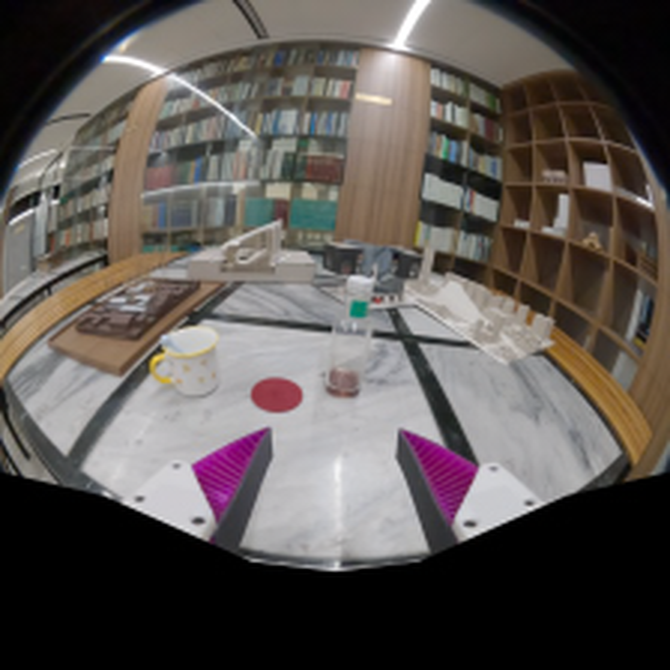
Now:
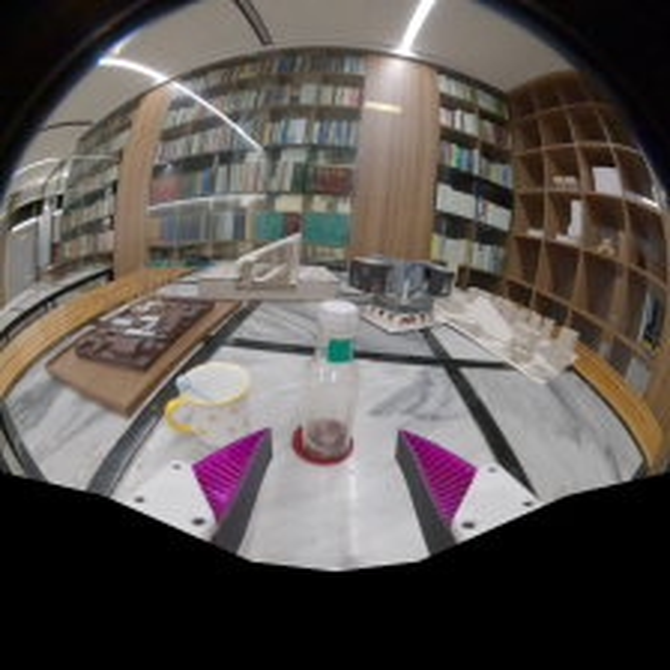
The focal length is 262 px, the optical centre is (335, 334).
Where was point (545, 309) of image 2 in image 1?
[529, 299]
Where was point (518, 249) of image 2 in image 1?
[505, 240]
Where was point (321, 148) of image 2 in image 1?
[312, 138]
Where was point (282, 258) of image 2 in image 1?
[264, 243]
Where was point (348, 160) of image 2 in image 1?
[339, 149]
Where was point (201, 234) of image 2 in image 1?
[193, 221]
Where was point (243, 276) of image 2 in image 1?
[228, 259]
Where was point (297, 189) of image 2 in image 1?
[286, 178]
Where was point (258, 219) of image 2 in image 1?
[248, 206]
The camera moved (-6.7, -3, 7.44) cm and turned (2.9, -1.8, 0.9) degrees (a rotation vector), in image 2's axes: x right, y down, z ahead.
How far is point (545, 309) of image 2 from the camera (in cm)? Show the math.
Match in image 1: (529, 299)
Lens distortion: too large to triangulate
Depth ≈ 192.8 cm
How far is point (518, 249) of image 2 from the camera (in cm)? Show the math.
Match in image 1: (505, 240)
Lens distortion: too large to triangulate
Depth ≈ 219.8 cm
